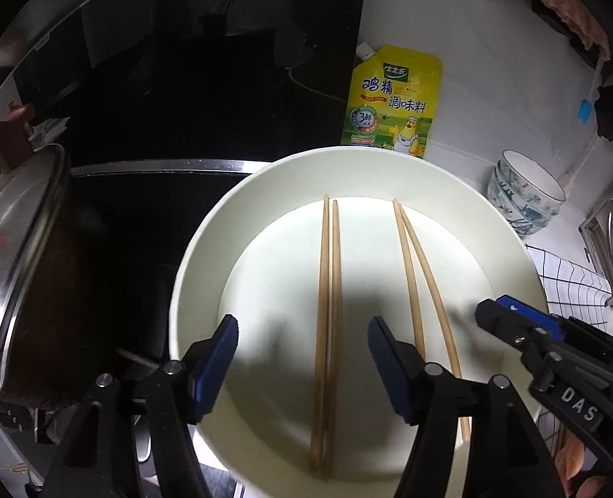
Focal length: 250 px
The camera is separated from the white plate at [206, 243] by 6.2 inches.
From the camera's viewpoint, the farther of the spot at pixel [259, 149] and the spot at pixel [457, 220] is the spot at pixel [259, 149].
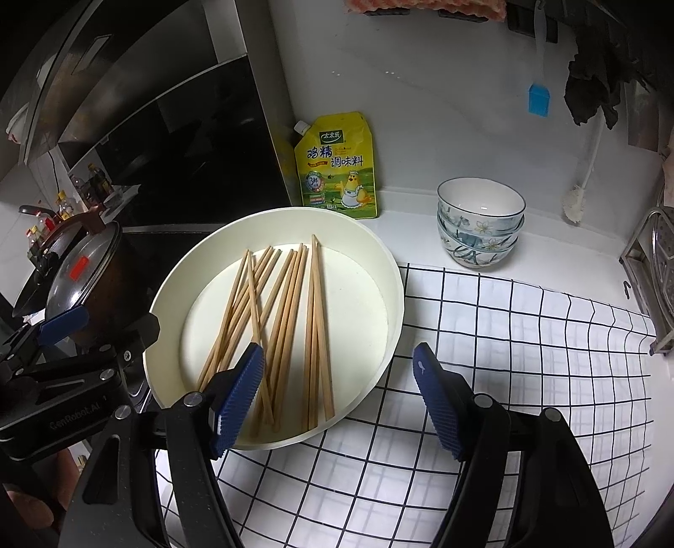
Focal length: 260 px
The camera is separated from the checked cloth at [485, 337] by 10.5 inches.
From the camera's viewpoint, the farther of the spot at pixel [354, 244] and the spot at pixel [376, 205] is the spot at pixel [376, 205].
